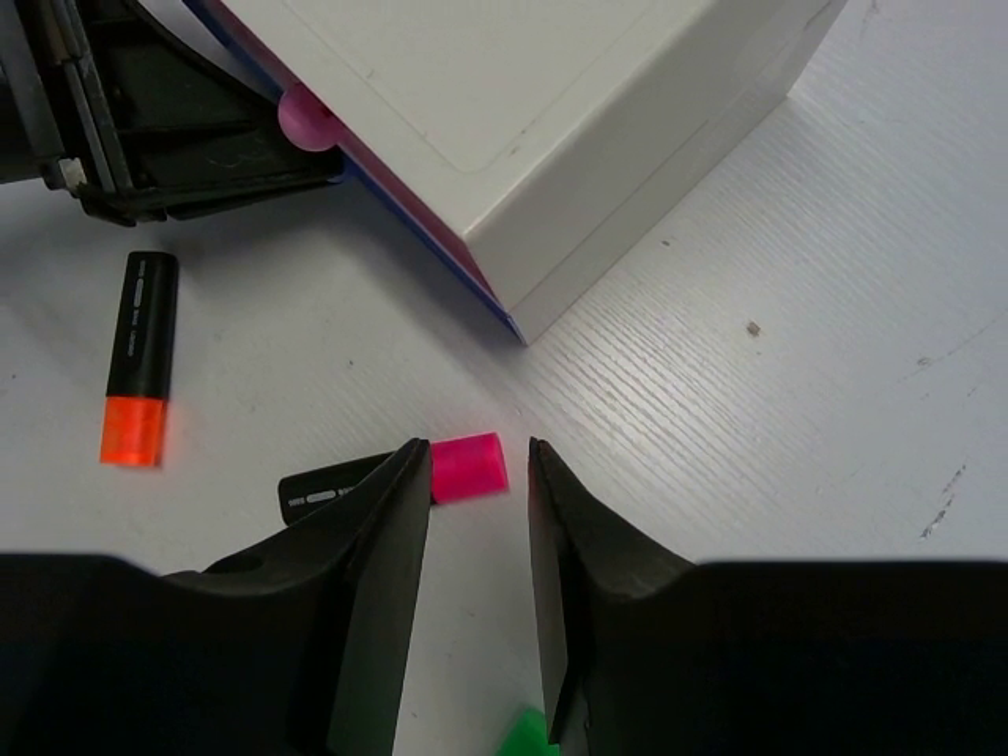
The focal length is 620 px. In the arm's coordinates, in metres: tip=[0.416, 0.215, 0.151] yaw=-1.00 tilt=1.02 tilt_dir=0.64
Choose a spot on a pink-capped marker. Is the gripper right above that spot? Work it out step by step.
Pink-capped marker: at (470, 468)
Where the gripper would land: (522, 461)
Error right in the image: about -0.022 m
Error up in the image: about -0.004 m
Image right, in the arm's axes = (cos(yaw), sin(yaw)) = (cos(-1.00), sin(-1.00)) = (0.540, -0.841)
Image up, in the arm's axes = (-sin(yaw), cos(yaw)) = (0.841, 0.540)
Move = error right * image right + error up * image up = -0.022 * (0.540, -0.841) + (-0.004) * (0.841, 0.540) = (-0.015, 0.016) m
Goal = tip + move = (0.416, 0.215) + (-0.015, 0.016) = (0.401, 0.231) m
Distance to move = sqrt((-0.015)^2 + 0.016^2) = 0.022 m
Lined up (within 0.02 m)? 0.022 >= 0.02, so no
